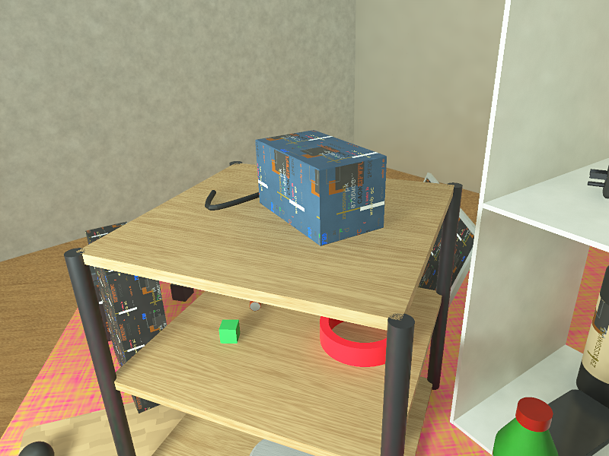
Query: What's the range from the camera to the box @ <322, 185> (centimetres)?
Result: approx. 41.2 centimeters
Query: What's the range from the camera to the block @ <180, 292> (centimetres)?
Result: approx. 92.1 centimeters
Query: What's the range from the camera to pixel <97, 248> (centimetres)?
Result: approx. 44.5 centimeters
Query: What's the range from the camera to pixel <489, 350> (centimetres)?
Result: approx. 62.9 centimeters
Query: What's the range from the camera to pixel <578, 438> (centimetres)?
Result: approx. 59.7 centimeters
Query: What's the range from the camera to pixel <321, 363> (centimetres)?
Result: approx. 51.4 centimeters
